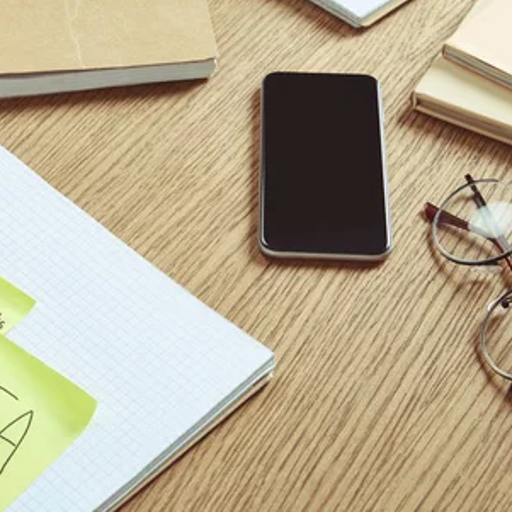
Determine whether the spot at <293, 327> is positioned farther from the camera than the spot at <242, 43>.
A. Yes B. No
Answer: B. No
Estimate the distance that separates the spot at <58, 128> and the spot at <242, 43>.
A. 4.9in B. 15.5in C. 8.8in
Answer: A. 4.9in
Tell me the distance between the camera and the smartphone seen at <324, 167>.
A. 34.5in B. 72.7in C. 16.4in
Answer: A. 34.5in
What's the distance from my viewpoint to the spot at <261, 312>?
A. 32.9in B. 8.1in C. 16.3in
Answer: A. 32.9in
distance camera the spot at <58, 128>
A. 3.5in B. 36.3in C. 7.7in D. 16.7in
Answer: B. 36.3in
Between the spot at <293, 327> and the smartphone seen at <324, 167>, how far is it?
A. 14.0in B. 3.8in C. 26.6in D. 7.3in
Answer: B. 3.8in
